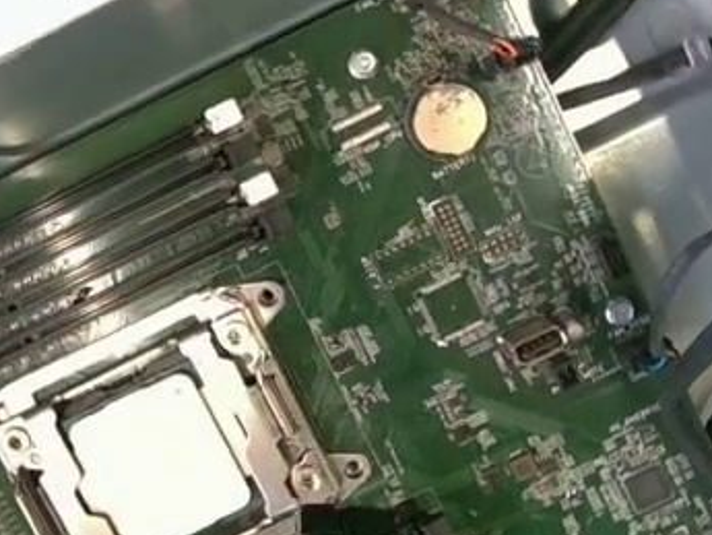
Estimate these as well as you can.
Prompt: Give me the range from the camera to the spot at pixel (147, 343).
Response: 22.9 cm

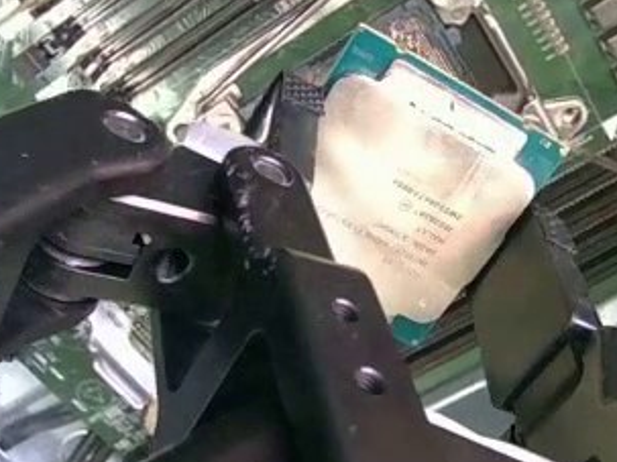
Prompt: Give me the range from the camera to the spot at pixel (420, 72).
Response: 14.1 cm

